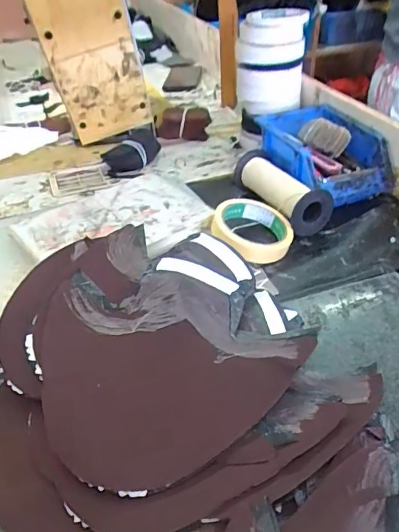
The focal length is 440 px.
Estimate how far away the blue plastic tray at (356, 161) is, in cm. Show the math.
Opposite edges: (276, 114), (387, 193)
True size ≈ 19.0 cm
Size in pixels = √((387 − 276)² + (193 − 114)²) = 136 px
Depth = focal length × true size ÷ size in pixels = 440 × 19.0 ÷ 136 = 61.5 cm
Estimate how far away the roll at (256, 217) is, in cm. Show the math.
Opposite edges: (219, 204), (285, 255)
True size ≈ 9.8 cm
Size in pixels = √((285 − 219)² + (255 − 204)²) = 83 px
Depth = focal length × true size ÷ size in pixels = 440 × 9.8 ÷ 83 = 52.0 cm
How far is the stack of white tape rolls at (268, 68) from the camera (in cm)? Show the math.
Opposite edges: (274, 9), (263, 115)
True size ≈ 16.6 cm
Size in pixels = √((274 − 263)² + (115 − 9)²) = 107 px
Depth = focal length × true size ÷ size in pixels = 440 × 16.6 ÷ 107 = 68.3 cm
